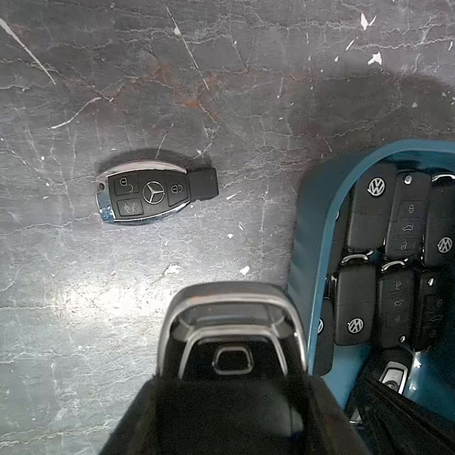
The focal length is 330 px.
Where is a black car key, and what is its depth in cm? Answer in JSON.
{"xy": [145, 189], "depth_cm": 19.7}
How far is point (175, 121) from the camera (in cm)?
20.8
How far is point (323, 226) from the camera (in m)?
0.175
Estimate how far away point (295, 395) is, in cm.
7.9
